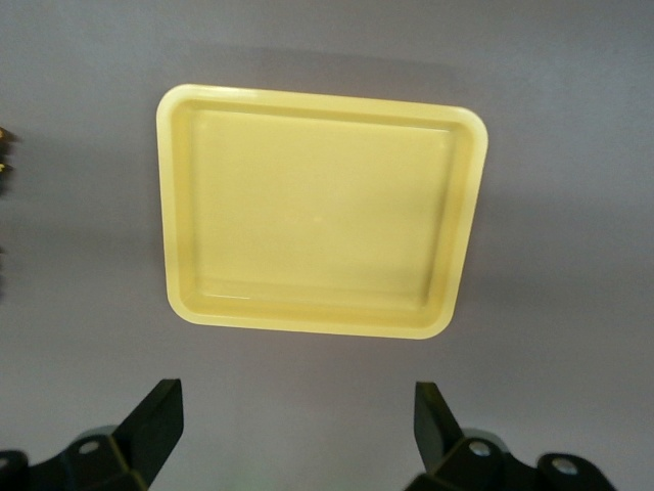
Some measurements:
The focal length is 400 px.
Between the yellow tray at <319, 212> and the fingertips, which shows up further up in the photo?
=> The yellow tray at <319, 212>.
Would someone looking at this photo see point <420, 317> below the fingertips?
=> No.
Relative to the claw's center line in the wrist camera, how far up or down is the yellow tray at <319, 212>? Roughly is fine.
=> 7 cm up.
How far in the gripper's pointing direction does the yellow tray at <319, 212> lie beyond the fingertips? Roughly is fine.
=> 29 cm.
